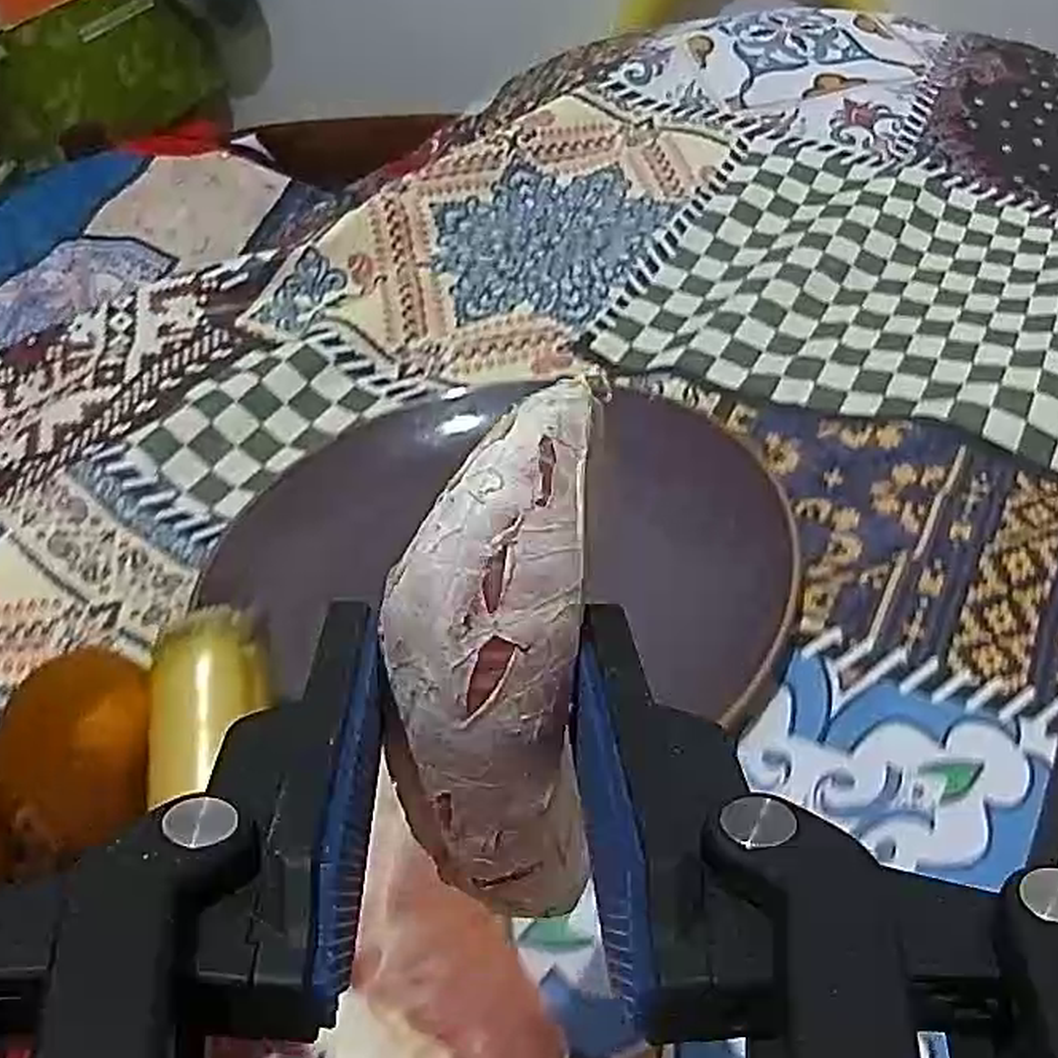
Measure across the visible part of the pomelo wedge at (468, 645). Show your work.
Physical size ≈ 2.2 cm
Edge pixels: (382, 643), (578, 648)
Apparent size = √((578 - 382)² + (648 - 643)²) = 196 px
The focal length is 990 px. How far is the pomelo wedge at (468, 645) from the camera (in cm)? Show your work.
Distance from the camera = focal length · physical size / apparent size = 990 · 2.2 / 196 = 11.1 cm
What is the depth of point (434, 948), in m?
0.193
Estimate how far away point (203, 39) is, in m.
1.702
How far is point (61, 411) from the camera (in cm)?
42.9
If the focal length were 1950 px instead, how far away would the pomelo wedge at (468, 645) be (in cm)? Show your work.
Distance from the camera = focal length · physical size / apparent size = 1950 · 2.2 / 196 = 21.9 cm
